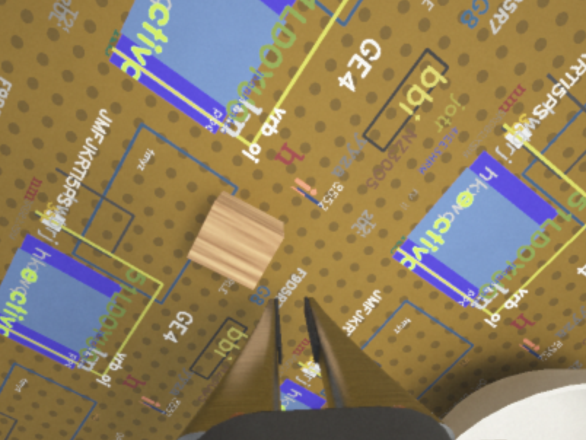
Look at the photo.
The spot at pixel (x=201, y=59) within 5 cm of the fingers' ends? -> No.
left/right distance from the fingertips to the block seen at (x=236, y=241) -> Left by 2.4 cm.
depth of the block seen at (x=236, y=241) -> ~15.1 cm.
Based on the wrist camera, what up or down move of the end effector aligns it with the block seen at (x=236, y=241)? -> Up by 2.8 cm.
